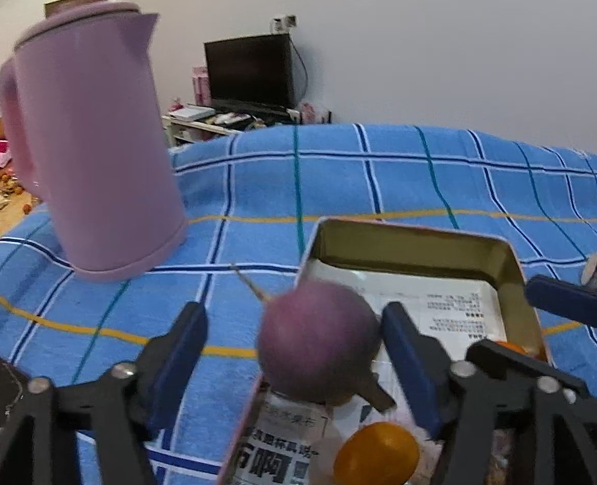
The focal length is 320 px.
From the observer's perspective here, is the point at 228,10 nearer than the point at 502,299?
No

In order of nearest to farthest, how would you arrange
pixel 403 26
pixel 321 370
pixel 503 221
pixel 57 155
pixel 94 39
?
pixel 321 370, pixel 94 39, pixel 57 155, pixel 503 221, pixel 403 26

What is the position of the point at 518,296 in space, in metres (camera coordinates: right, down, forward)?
(0.146, 0.038, 0.169)

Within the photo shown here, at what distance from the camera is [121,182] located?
21.4 cm

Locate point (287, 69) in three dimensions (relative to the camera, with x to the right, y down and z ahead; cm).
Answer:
(-5.6, -93.2, 150.6)

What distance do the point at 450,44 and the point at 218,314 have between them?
1403 millimetres

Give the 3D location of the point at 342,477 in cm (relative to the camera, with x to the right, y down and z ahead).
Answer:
(1.9, 10.3, 10.8)

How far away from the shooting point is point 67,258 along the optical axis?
244mm

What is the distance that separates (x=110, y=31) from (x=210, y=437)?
0.267 metres

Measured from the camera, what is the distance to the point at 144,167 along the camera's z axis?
22.8 cm

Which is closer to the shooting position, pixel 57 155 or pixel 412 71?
pixel 57 155

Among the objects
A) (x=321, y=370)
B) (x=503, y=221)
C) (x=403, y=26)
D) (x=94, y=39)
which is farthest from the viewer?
(x=403, y=26)

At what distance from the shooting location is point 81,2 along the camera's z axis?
2273mm

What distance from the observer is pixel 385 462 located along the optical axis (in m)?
0.104

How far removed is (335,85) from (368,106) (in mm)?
219

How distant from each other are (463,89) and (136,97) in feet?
4.439

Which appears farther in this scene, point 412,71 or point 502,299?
point 412,71

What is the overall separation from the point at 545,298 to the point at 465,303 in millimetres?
84

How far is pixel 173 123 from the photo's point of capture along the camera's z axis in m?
2.111

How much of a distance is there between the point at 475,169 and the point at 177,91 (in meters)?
2.858

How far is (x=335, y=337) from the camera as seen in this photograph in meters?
0.104

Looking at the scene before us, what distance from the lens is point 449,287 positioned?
222 millimetres

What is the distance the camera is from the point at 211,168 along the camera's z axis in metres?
0.345
